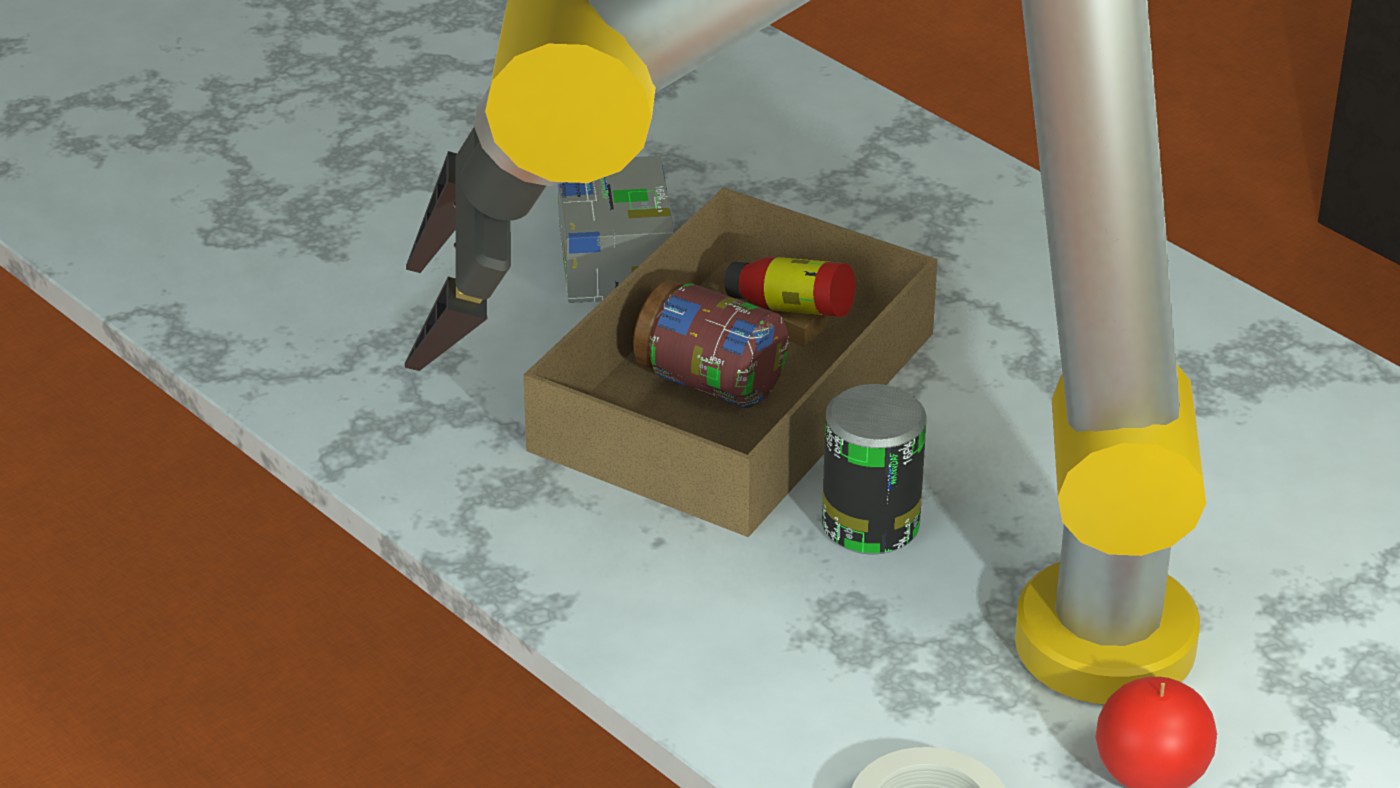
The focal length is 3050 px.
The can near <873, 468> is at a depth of 2.23 m.
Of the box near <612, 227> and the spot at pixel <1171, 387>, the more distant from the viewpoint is the box near <612, 227>.
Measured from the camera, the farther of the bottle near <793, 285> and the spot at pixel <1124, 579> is the bottle near <793, 285>.
